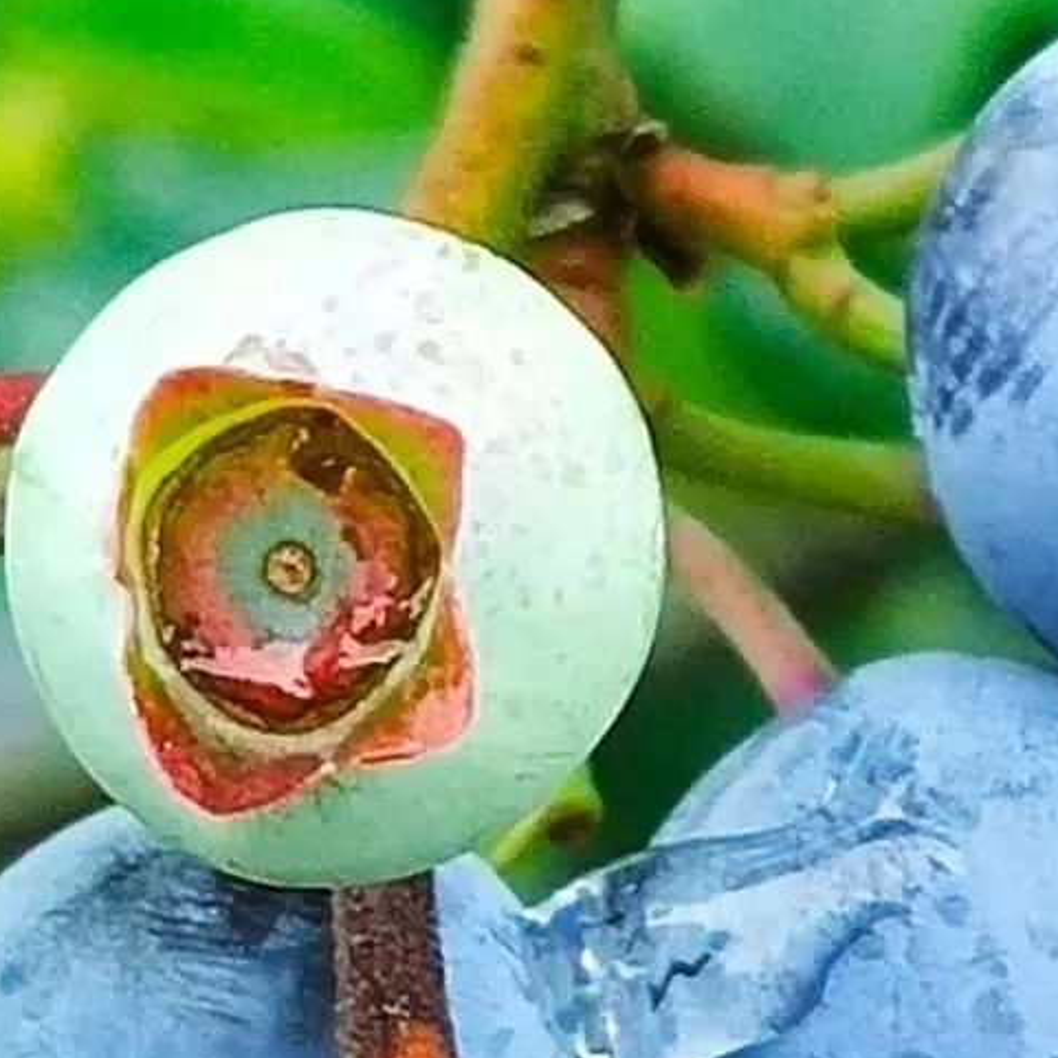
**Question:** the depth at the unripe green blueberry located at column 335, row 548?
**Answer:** 12.1 centimeters

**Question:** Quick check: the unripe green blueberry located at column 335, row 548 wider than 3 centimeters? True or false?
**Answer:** false

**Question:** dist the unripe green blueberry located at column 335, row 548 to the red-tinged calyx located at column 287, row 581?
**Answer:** 0.1 centimeters

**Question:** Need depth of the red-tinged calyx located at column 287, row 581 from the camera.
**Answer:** 12.1 centimeters

